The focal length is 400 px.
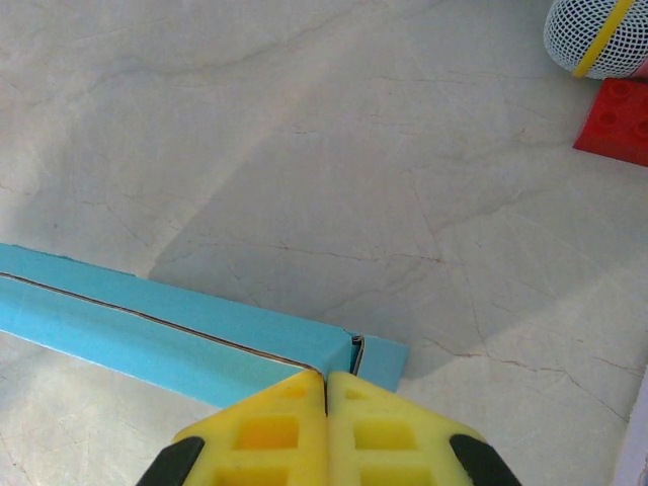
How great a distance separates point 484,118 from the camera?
0.234 m

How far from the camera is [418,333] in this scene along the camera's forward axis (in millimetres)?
225

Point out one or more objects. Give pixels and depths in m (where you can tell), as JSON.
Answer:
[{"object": "white mesh ball", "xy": [597, 34]}, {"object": "red brick", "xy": [618, 122], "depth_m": 0.194}]

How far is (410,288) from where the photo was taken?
23.1cm

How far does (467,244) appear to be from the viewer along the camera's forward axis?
0.738 feet

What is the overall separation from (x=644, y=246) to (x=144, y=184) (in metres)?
0.325

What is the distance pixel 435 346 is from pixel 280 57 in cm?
22.6

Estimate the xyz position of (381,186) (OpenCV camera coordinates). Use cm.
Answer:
(3.8, -3.6, 24.7)

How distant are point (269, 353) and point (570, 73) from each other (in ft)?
0.761

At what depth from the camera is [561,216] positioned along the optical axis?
0.695ft

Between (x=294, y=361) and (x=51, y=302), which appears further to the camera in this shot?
(x=51, y=302)

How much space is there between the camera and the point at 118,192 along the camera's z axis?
318mm

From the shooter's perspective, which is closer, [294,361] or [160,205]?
[294,361]

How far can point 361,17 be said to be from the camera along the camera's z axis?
27.3 cm

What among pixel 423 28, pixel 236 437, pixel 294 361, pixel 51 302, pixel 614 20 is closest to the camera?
pixel 236 437

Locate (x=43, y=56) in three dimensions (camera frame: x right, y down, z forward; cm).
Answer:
(-26.8, -18.2, 38.2)

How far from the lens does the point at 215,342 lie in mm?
111
